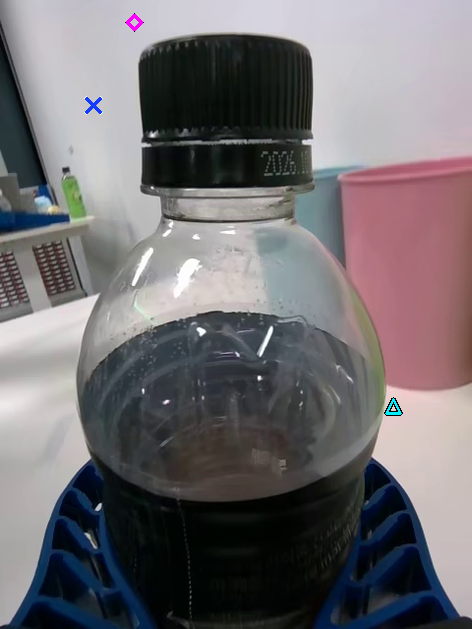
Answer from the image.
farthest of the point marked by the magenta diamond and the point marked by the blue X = The point marked by the blue X.
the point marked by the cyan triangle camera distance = 1.3 feet.
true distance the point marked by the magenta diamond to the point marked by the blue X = 1.8 feet.
